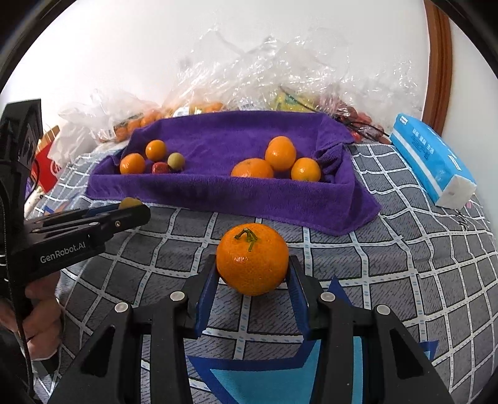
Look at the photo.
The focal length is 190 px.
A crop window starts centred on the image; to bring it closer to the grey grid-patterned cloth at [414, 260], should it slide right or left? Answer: Right.
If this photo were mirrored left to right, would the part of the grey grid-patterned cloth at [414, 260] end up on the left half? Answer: Yes.
